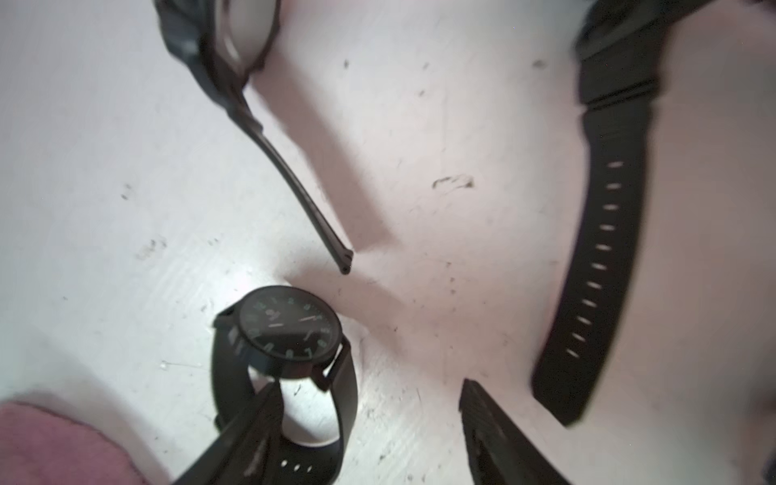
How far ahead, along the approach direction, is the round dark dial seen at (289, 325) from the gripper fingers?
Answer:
0.013 meters
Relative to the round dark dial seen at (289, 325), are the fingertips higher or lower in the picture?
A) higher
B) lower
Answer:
B
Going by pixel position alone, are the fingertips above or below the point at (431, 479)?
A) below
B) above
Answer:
B
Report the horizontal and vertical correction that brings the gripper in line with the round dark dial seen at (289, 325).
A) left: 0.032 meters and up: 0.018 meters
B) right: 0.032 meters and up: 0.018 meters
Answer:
A
